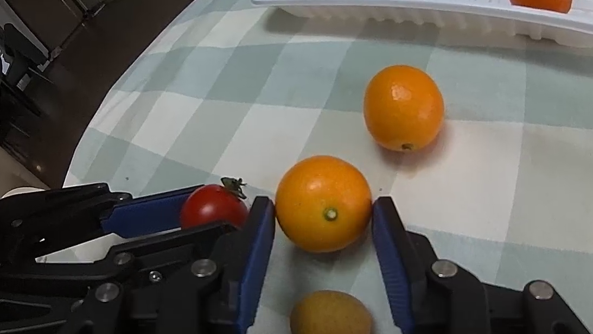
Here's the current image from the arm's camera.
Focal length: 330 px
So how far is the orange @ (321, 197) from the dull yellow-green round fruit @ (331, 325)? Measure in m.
approx. 0.043m
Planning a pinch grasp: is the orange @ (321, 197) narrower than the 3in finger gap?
yes
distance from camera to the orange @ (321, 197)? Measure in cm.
approx. 10.8cm
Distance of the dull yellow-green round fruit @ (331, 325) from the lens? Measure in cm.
approx. 9.1cm
